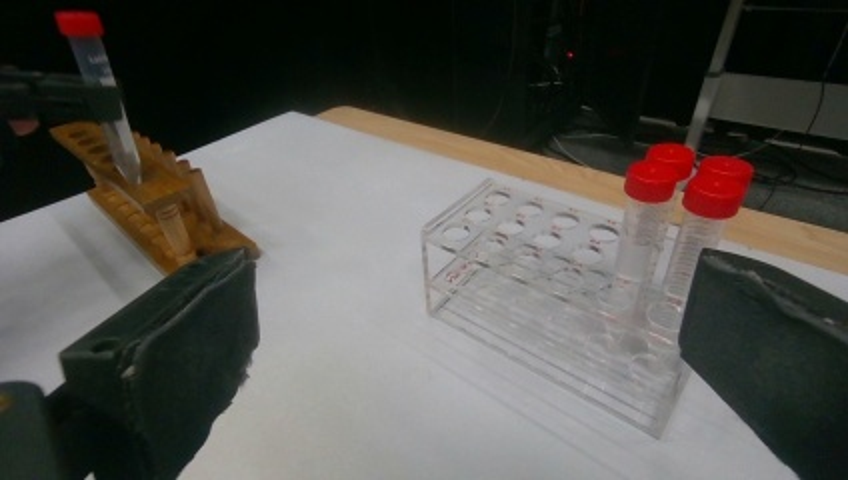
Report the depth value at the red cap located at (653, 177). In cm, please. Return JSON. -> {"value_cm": 19.2}
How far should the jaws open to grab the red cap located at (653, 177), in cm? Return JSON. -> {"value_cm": 2.0}
